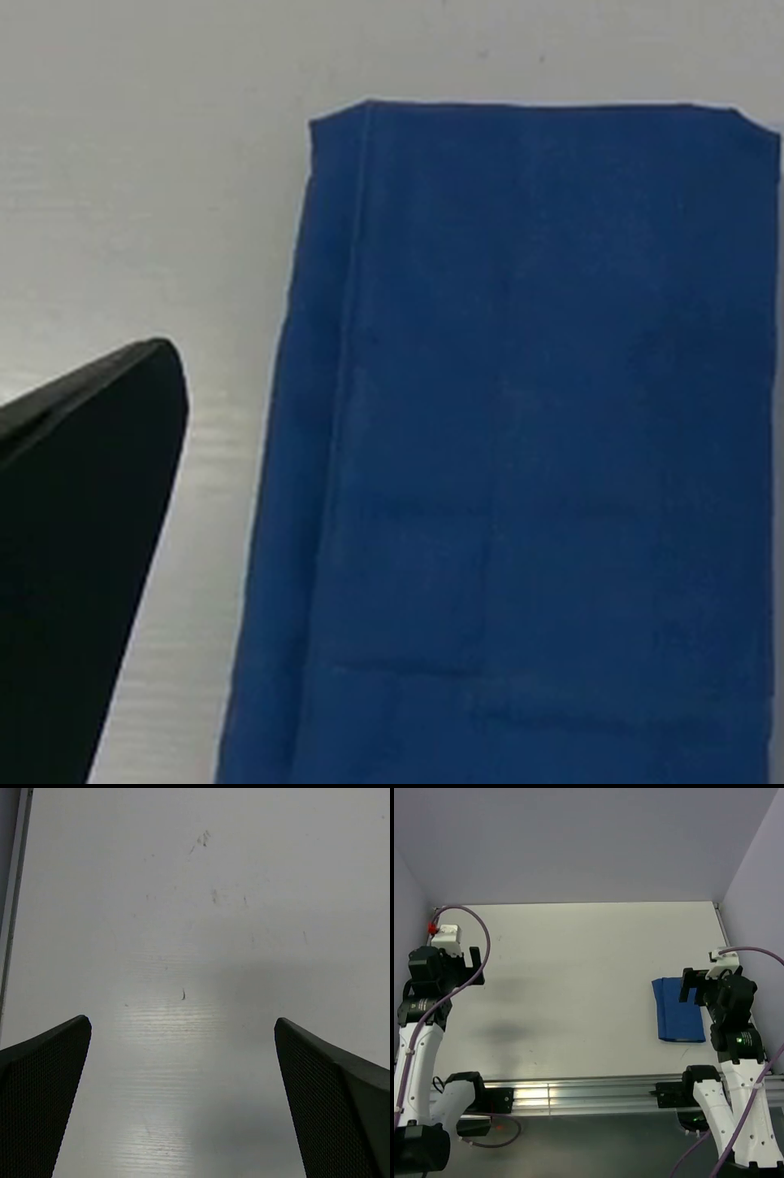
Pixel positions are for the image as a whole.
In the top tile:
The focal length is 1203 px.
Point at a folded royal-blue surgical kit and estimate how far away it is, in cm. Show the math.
Pixel: (523, 508)
Edges: (258, 511), (773, 516)
Size in pixels = √((773 − 258)² + (516 − 511)²) = 515 px
True size ≈ 13.6 cm
Distance from the camera = focal length × true size / size in pixels = 1203 × 13.6 / 515 = 31.8 cm
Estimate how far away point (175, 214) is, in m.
0.380
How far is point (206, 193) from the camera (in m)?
0.383
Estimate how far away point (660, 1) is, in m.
0.409
